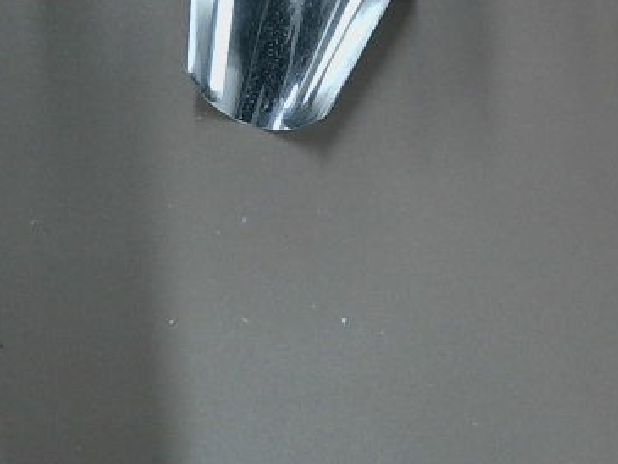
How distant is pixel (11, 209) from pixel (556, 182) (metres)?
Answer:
0.264 m
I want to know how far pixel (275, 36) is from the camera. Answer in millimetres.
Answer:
357 mm
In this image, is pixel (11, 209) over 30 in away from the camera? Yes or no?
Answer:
No
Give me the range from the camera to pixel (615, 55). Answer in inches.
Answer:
15.0 in
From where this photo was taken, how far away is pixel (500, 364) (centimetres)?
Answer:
38.6 cm
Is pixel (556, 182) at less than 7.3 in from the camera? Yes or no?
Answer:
No
